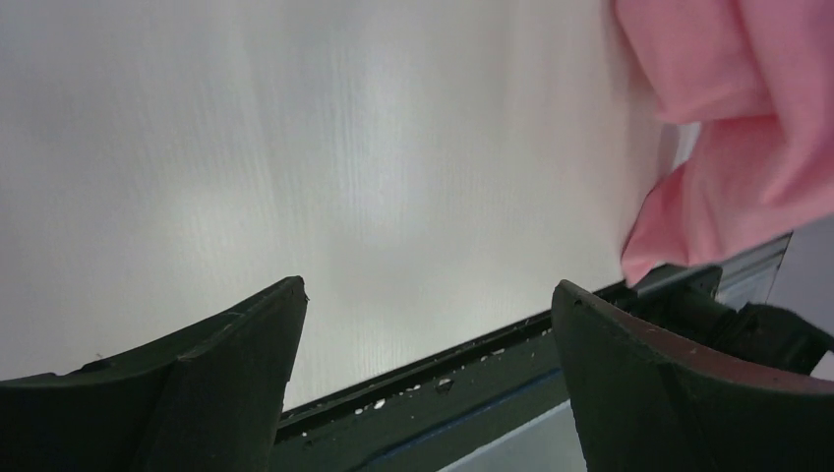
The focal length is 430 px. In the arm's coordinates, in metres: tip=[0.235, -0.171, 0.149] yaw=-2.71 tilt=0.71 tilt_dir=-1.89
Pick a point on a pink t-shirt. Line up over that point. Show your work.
Pink t-shirt: pixel (748, 129)
Where the gripper would land: (311, 196)
Gap right in the picture ~ 0.329 m
Gap up in the picture ~ 0.029 m
Picture right, in the arm's axes = (cos(yaw), sin(yaw)) = (cos(-2.71), sin(-2.71)) = (-0.908, -0.418)
Picture up, in the arm's axes = (-sin(yaw), cos(yaw)) = (0.418, -0.908)
Move = gap right * picture right + gap up * picture up = 0.329 * (-0.908, -0.418) + 0.029 * (0.418, -0.908) = (-0.287, -0.164) m
New position = tip + move = (0.235, -0.171) + (-0.287, -0.164) = (-0.052, -0.335) m
Length of the move = sqrt((-0.287)**2 + (-0.164)**2) = 0.331 m
Lined up before moving (within 0.02 m)? 0.331 >= 0.02, so no
